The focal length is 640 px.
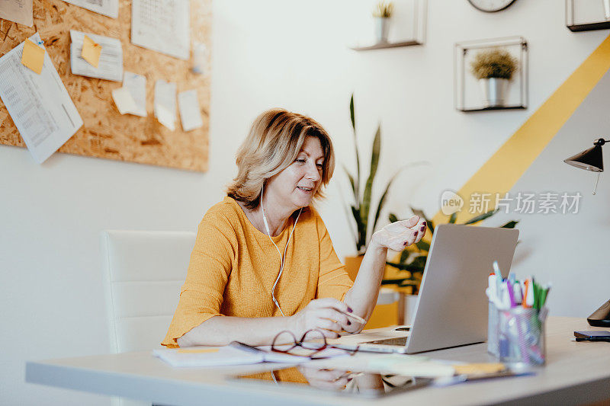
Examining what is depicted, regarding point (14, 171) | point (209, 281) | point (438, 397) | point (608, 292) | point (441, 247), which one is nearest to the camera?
point (438, 397)

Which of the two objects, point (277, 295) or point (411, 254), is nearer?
point (277, 295)

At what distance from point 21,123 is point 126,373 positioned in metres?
1.65

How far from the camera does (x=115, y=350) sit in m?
1.68

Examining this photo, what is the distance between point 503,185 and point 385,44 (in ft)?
3.22

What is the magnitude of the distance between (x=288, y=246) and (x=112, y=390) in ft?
3.15

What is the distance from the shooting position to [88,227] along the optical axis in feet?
8.68

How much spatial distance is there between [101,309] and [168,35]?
130 centimetres

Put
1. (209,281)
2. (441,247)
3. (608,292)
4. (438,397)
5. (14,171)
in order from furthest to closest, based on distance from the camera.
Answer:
(608,292)
(14,171)
(209,281)
(441,247)
(438,397)

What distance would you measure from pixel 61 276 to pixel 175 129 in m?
0.89

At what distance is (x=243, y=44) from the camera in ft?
11.6

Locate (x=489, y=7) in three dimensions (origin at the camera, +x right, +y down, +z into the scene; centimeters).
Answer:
(94, -99, 324)

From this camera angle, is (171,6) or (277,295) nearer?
(277,295)

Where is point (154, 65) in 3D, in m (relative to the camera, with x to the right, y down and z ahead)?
(-0.69, -0.63, 2.93)

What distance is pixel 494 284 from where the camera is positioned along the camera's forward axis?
123cm

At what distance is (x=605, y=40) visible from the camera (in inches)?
118

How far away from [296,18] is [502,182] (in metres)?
1.57

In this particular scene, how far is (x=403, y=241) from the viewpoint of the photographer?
5.30 ft

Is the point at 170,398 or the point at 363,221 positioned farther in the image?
the point at 363,221

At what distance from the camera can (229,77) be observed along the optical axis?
343 centimetres

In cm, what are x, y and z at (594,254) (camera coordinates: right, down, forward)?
(136, 24, 300)

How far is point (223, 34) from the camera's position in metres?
3.40

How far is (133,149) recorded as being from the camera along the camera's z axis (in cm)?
281
